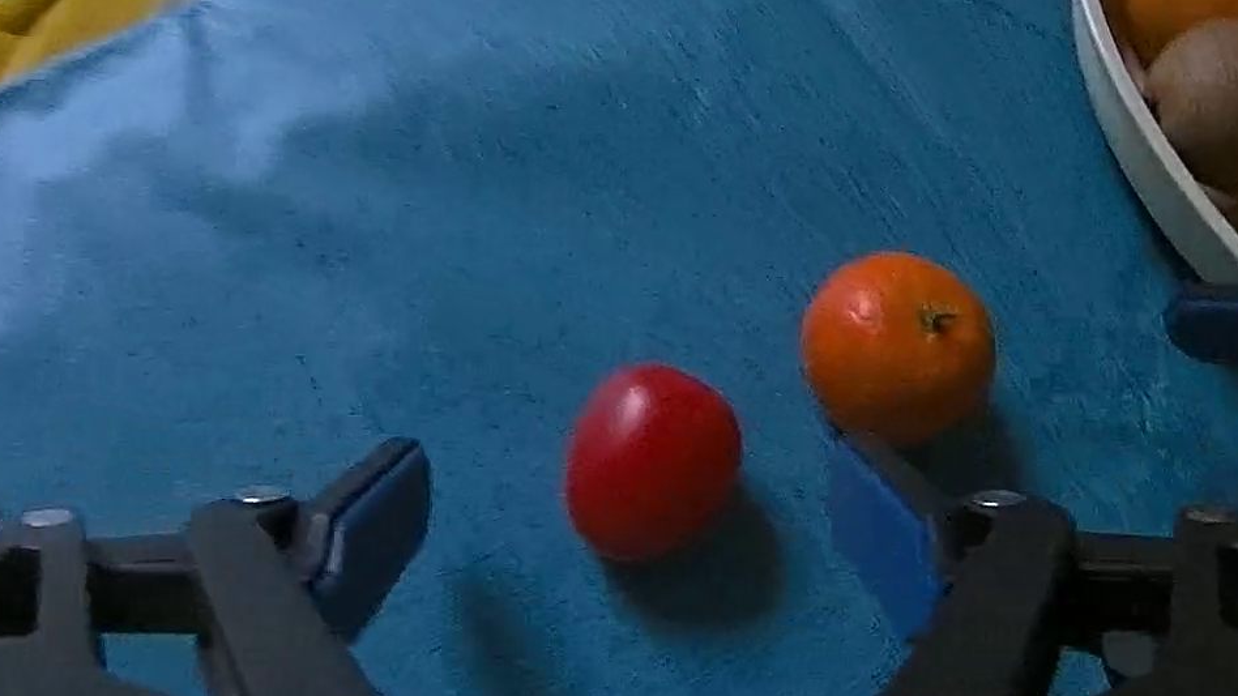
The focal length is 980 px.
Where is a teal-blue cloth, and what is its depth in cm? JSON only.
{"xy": [456, 114], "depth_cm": 21.6}
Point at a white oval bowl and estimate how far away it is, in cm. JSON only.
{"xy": [1096, 9], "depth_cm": 22.3}
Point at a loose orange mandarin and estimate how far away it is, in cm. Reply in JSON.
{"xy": [896, 346], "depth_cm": 17.6}
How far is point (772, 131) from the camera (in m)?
0.23
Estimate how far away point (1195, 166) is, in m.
0.21
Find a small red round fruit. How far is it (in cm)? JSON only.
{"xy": [652, 461], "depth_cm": 15.5}
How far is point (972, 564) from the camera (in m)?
0.09
